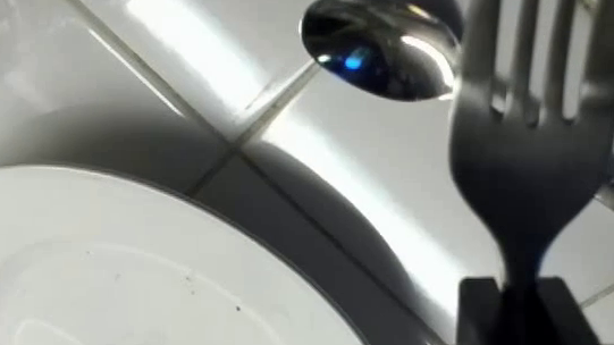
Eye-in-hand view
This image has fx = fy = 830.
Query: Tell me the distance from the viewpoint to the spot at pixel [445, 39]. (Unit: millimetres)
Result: 219 mm
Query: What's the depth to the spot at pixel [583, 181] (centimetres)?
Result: 14.6 cm
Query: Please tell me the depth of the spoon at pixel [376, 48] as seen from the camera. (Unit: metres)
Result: 0.215 m
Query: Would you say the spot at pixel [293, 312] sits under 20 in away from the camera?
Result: Yes
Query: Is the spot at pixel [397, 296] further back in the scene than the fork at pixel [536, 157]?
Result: Yes
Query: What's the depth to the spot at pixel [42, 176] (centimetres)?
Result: 26.6 cm
